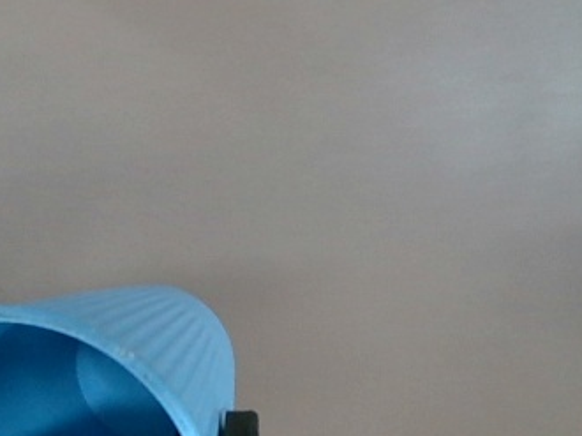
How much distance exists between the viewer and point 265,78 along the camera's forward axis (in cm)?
53.5

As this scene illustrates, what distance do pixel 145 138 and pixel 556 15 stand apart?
0.331 meters

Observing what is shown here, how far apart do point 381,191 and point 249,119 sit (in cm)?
11.8

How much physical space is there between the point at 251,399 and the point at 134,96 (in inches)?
10.28

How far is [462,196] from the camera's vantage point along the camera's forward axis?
0.530 metres

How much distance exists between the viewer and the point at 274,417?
55.1cm

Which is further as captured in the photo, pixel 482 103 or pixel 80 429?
pixel 482 103

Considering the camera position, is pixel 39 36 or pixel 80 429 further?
pixel 39 36

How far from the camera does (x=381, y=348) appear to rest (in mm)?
542

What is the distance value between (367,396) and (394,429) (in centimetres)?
3.3

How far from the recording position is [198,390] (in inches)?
6.41

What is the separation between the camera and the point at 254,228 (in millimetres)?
543

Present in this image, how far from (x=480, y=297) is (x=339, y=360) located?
120mm

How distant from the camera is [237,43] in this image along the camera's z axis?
1.755 ft

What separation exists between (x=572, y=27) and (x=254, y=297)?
1.047ft

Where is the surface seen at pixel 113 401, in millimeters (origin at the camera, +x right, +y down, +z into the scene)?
(-61, 63, 234)

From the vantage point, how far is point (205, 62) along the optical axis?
537 mm

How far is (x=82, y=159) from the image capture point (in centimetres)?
54.8

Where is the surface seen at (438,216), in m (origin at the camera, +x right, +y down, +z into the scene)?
(0.113, -0.002, 0.533)

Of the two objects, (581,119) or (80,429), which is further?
(581,119)

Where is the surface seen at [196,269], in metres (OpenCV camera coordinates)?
(-0.076, 0.041, 0.548)
